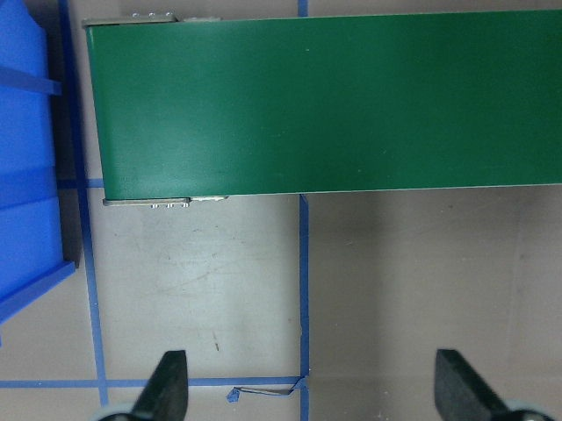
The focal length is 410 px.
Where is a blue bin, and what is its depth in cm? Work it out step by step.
Position in the image: (33, 267)
Endpoints: (37, 25), (37, 297)
Size in pixels = 297 − 25 = 272 px
Actual size ≈ 25.8 cm
Distance from the camera = focal length × actual size ÷ size in pixels = 410 × 25.8 ÷ 272 = 38.9 cm
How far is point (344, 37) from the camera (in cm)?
35.0
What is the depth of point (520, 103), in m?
0.362
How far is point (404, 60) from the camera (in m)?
0.354
